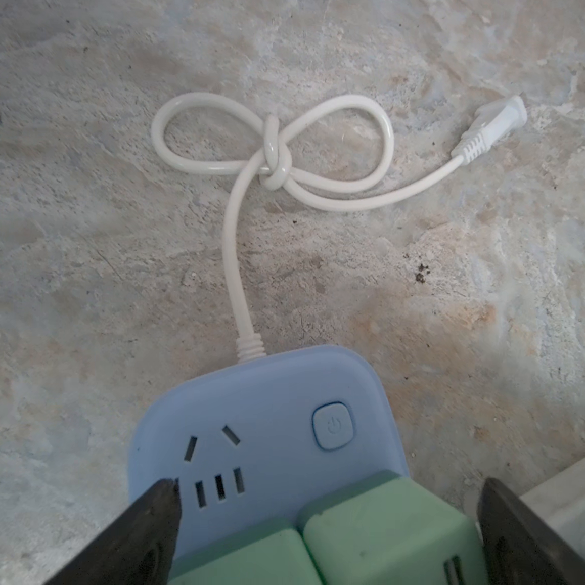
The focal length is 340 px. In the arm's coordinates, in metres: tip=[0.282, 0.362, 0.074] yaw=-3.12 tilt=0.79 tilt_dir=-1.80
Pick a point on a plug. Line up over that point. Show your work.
Plug: pixel (500, 116)
Spot straight below the gripper: (310, 481)
Error right in the image ≈ 0.130 m
Error up in the image ≈ 0.193 m
Image right, in the arm's axes = (cos(yaw), sin(yaw)) = (cos(-3.12), sin(-3.12)) = (-1.000, -0.022)
Image up, in the arm's axes = (-sin(yaw), cos(yaw)) = (0.022, -1.000)
Move = error right · image right + error up · image up = 0.130 · (-1.000, -0.022) + 0.193 · (0.022, -1.000) = (-0.126, -0.196) m
New position = tip + move = (0.282, 0.362) + (-0.126, -0.196) = (0.156, 0.166) m
Distance to move = √((-0.126)² + (-0.196)²) = 0.233 m
Lined up to begin with (within 0.02 m)? 0.233 ≥ 0.02, so no
